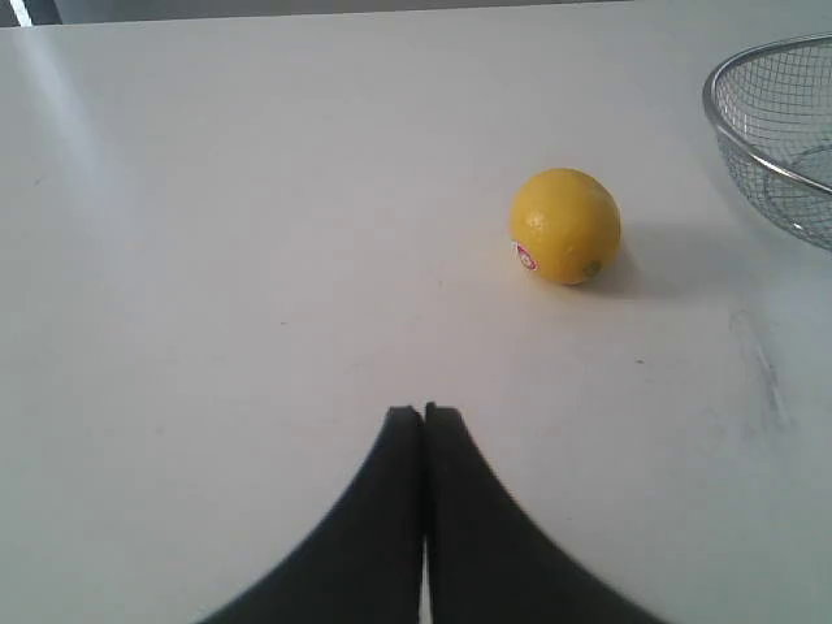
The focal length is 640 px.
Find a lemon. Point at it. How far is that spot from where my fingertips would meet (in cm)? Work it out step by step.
Where the fingertips would meet: at (422, 453), depth ≈ 12.0 cm
Lemon: at (566, 228), depth ≈ 30.8 cm
Ahead = object depth - fingertip depth = 30.8 - 12.0 = 18.8 cm
Right of the fingertips ≈ 7.2 cm
Down from the fingertips ≈ -5.8 cm
Straight-line distance = √(ahead² + right² + down²) = √(18.8² + 7.2² + (-5.8)²) = 21.0 cm
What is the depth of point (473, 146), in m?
0.463
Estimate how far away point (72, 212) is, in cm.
40.6
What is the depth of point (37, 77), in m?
0.571
